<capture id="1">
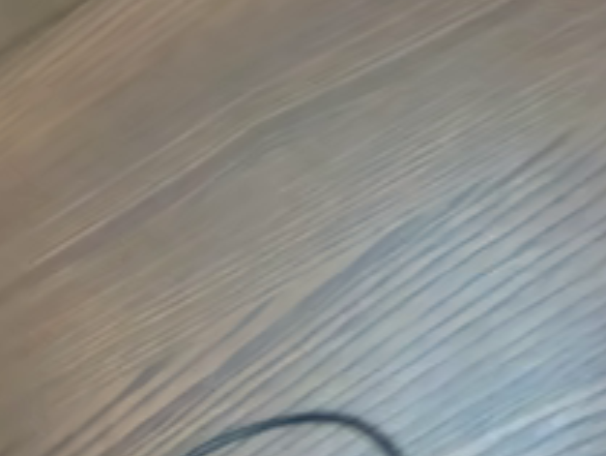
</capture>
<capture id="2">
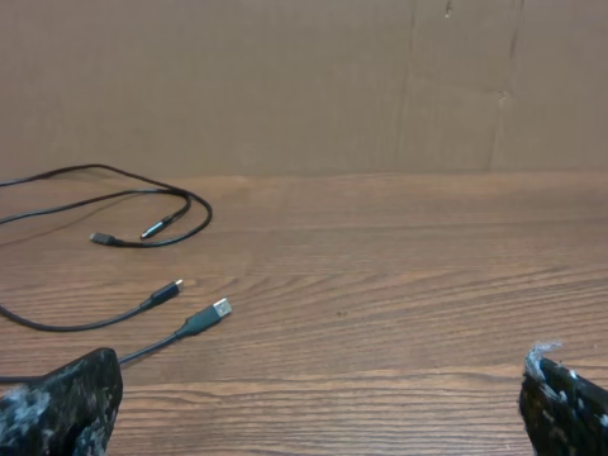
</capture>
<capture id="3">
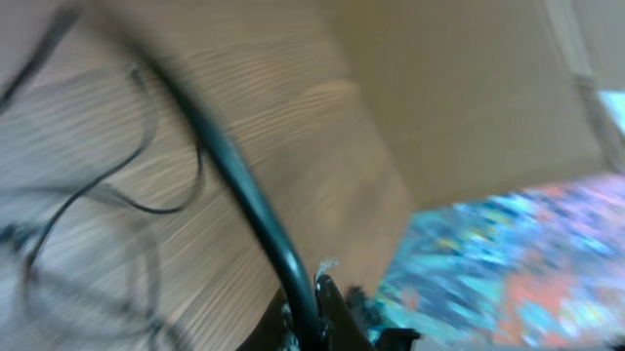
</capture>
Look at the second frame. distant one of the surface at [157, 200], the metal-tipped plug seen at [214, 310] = The surface at [157, 200].
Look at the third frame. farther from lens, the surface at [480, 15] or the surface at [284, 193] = The surface at [480, 15].
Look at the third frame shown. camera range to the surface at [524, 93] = 66.9cm.
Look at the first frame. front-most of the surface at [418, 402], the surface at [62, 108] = The surface at [418, 402].
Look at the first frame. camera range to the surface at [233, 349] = 55.0cm.
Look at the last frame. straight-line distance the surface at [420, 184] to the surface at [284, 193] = 48.7cm.
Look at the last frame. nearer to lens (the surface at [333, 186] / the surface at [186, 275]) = The surface at [186, 275].
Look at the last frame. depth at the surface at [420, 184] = 88.1cm.
